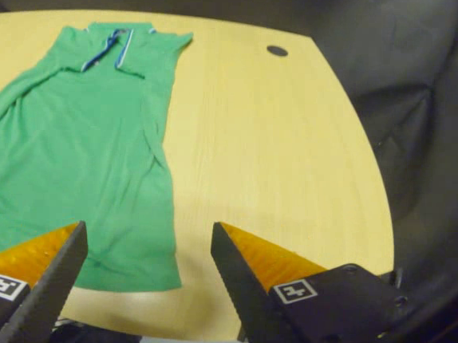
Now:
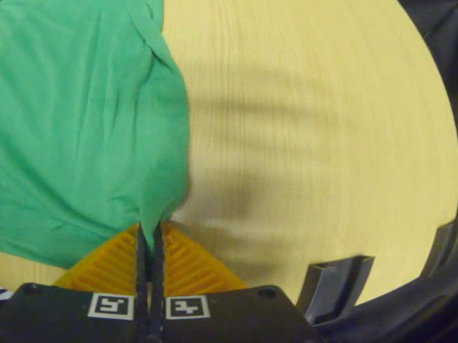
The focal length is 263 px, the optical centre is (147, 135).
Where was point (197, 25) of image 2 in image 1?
[187, 140]
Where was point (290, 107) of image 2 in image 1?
[243, 201]
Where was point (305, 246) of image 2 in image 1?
hidden
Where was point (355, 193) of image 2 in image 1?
hidden
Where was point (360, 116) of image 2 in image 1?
[299, 207]
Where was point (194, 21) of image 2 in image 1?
[186, 137]
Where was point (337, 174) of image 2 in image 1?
hidden
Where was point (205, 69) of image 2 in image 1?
[187, 173]
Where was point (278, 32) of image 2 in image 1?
[245, 147]
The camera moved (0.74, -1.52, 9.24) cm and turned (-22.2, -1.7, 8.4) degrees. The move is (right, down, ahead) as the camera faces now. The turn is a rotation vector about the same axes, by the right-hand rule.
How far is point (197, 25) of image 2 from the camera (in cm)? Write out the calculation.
In image 1: (187, 140)
Lens distortion: too large to triangulate
Estimated depth ≈ 21.0 cm
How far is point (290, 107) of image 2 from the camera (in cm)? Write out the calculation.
In image 1: (243, 201)
Lens distortion: too large to triangulate
Estimated depth ≈ 17.6 cm
